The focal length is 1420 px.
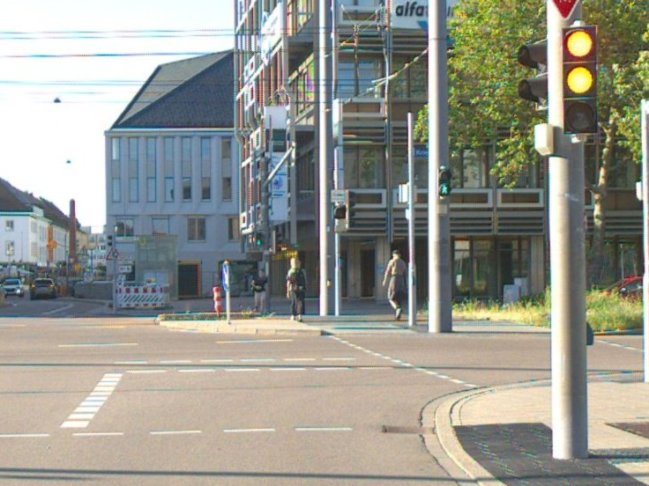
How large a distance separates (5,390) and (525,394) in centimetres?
631

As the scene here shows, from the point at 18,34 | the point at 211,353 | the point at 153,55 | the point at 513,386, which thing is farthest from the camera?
the point at 153,55

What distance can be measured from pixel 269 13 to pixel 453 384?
55.4 metres

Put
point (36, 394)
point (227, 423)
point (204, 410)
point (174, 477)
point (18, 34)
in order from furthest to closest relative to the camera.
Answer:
point (18, 34) → point (36, 394) → point (204, 410) → point (227, 423) → point (174, 477)

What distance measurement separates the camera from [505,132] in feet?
224

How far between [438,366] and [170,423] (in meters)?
8.50

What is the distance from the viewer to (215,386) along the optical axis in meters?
18.2

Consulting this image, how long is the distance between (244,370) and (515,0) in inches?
1514

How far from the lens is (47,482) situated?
9.98 m

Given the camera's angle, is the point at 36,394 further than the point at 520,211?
No

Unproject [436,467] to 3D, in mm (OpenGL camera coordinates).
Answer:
(858, -1641, -10910)

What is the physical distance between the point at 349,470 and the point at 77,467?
2.04m

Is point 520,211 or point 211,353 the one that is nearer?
point 211,353

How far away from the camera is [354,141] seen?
217 feet

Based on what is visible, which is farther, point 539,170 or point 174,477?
point 539,170

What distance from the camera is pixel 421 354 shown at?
23776mm

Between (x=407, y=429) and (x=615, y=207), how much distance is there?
5721cm

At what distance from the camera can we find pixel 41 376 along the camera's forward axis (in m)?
19.4

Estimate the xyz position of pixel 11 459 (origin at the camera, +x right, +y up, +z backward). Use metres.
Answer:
(-2.44, -1.61, -11.00)

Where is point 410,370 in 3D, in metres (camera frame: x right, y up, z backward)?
(1.23, -1.75, -20.50)

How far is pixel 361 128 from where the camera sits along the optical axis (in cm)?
6705

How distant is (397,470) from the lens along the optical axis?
1073 cm

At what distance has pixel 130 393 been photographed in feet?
55.7
